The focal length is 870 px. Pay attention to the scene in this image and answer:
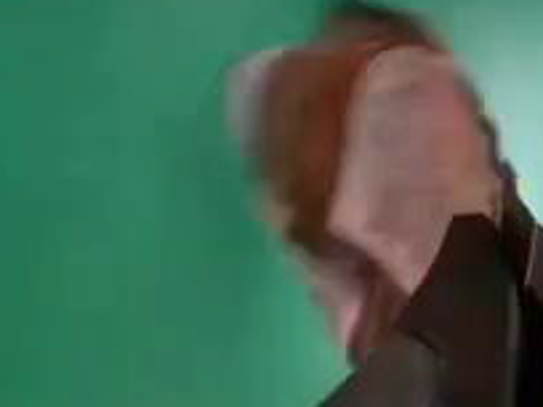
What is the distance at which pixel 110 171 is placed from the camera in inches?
11.06

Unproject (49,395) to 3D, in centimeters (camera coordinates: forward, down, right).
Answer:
(27.6, 5.6, -6.4)

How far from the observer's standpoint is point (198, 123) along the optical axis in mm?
282

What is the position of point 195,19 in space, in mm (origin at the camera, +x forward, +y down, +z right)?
(285, -60, -24)

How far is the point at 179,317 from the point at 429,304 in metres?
0.20

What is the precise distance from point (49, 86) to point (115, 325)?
0.254 feet

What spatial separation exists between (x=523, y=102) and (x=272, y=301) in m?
0.11

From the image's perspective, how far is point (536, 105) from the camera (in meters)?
0.28

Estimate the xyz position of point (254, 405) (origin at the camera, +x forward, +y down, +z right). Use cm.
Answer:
(27.5, 6.1, -0.4)

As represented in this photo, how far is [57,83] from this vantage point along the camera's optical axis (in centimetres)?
28.3

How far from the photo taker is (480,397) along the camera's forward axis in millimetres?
63

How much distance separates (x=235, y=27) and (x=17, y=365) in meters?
0.12

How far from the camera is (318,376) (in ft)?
0.91

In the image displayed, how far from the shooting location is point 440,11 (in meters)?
0.29

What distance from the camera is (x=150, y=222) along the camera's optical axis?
0.28 m

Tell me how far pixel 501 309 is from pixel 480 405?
1.8 centimetres

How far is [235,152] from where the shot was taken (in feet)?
0.92
